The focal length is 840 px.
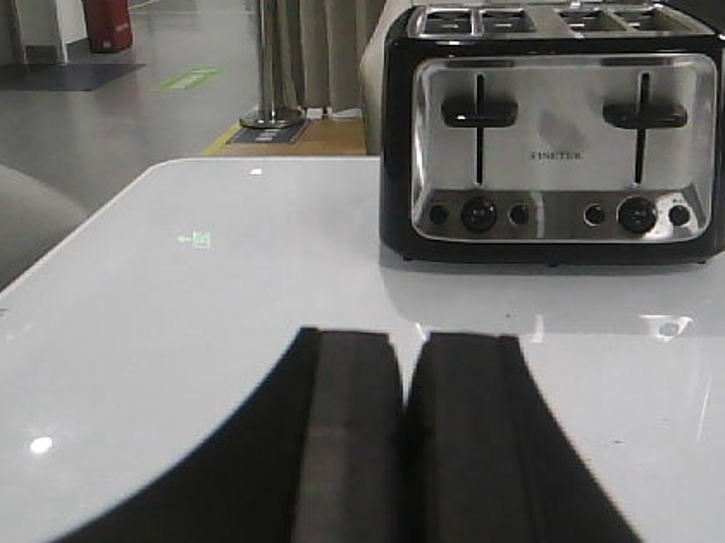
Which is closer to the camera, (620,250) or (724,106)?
(724,106)

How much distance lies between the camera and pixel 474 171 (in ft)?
2.024

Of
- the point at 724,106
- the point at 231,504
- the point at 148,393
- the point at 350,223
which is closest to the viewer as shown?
the point at 231,504

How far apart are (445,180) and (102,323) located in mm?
261

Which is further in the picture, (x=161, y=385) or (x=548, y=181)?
(x=548, y=181)

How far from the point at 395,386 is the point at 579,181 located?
534 millimetres

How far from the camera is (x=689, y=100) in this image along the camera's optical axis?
1.888 feet

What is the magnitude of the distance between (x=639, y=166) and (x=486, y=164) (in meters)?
0.111

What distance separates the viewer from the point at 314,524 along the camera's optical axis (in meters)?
0.080

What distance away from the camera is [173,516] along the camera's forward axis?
77 mm

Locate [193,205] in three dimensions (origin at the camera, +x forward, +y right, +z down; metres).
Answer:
(0.808, -0.159, -0.062)

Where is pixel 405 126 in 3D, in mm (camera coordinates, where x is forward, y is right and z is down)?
(612, 31, -106)

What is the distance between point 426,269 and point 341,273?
0.214 feet

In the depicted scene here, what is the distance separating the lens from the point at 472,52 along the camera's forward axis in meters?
0.583

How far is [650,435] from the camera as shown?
446 millimetres

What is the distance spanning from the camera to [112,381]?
1.714 ft

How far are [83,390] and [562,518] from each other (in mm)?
472

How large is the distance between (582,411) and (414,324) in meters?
0.138

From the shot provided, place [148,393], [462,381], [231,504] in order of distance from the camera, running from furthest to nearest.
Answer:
1. [148,393]
2. [462,381]
3. [231,504]

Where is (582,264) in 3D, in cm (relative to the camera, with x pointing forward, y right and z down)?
(63.0, 16.6, -0.5)

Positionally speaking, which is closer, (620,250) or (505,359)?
(505,359)

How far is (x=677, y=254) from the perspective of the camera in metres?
0.615

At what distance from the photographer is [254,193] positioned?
833 millimetres
